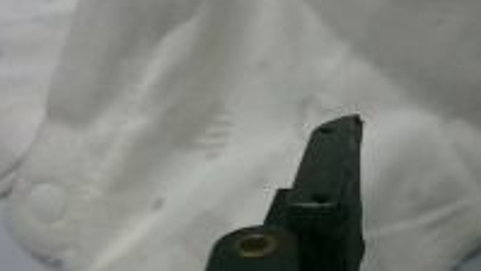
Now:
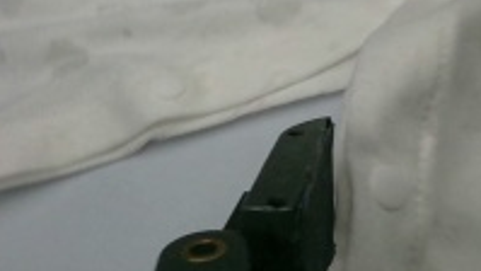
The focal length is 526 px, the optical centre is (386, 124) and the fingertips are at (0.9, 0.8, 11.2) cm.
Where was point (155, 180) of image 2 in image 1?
[23, 227]
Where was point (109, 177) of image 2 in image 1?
out of view
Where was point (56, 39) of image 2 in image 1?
out of view
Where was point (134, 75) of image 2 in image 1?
[0, 104]
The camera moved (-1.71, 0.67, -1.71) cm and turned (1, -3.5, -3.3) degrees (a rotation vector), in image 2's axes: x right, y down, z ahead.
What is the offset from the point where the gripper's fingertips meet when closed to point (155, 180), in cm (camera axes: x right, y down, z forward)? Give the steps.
Same point in image 1: (23, 227)
Lens distortion: small
Corrected for the turn = (23, 227) rotated by (-1, 3.5, 3.3) degrees = (62, 213)
Disparity in x = 62 - 155 = -93 px
Pixels from centre = 62 - 386 = -324 px
Depth = (focal length * move right - pixels from centre * move ahead) / disparity = (526 * (-1.71) - (-324) * (-1.71)) / (-93) = (-899.46 - 554.04) / (-93) = -1453.5 / (-93) = 15.6 cm
Right of the camera = (x - centre x) * depth / focal length = (155 - 386) * 15.6 / 526 = -6.9 cm
Down from the camera = (y - centre y) * depth / focal length = (180 - 124) * 15.6 / 526 = 1.7 cm
From the fingertips = (right, down, depth) - fingertips = (-6.9, 1.7, 15.6) - (0.9, 0.8, 11.2) = (-7.8, 0.9, 4.4) cm
Between the fingers? no
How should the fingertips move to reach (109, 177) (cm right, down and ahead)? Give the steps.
Same point in image 1: out of view, so can't triangulate
Depth ≈ 15.6 cm
Right of the camera = (x - centre x) * depth / focal length = (109 - 386) * 15.6 / 526 = -8.2 cm
Down from the camera = (y - centre y) * depth / focal length = (177 - 124) * 15.6 / 526 = 1.6 cm
From the fingertips = (right, down, depth) - fingertips = (-8.2, 1.6, 15.6) - (0.9, 0.8, 11.2) = (-9.1, 0.8, 4.4) cm
Between the fingers? no
